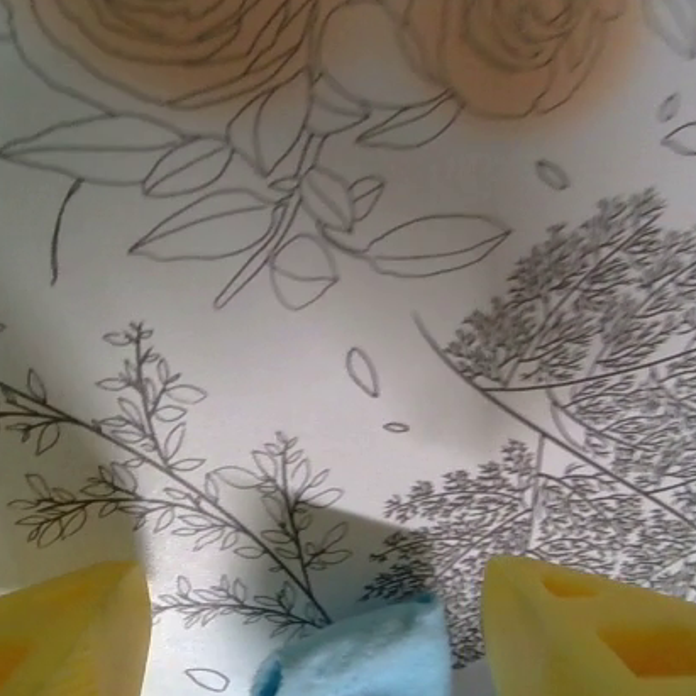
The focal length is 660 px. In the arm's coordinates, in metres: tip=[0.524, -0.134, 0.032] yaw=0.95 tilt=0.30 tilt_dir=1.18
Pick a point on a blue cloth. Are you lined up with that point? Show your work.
Blue cloth: at (351, 676)
Going straight down, the gripper lands at: (299, 540)
Gap right in the image ≈ 0.004 m
Gap up in the image ≈ -0.018 m
Image right, in the arm's axes = (cos(yaw), sin(yaw)) = (cos(0.95), sin(0.95)) = (0.582, 0.813)
Image up, in the arm's axes = (-sin(yaw), cos(yaw)) = (-0.813, 0.582)
Move = gap right · image right + gap up · image up = 0.004 · (0.582, 0.813) + (-0.018) · (-0.813, 0.582) = (0.017, -0.007) m
New position = tip + move = (0.524, -0.134) + (0.017, -0.007) = (0.541, -0.141) m
Distance to move = √(0.017² + (-0.007)²) = 0.018 m
Lined up (within 0.02 m)? 0.018 < 0.02, so yes
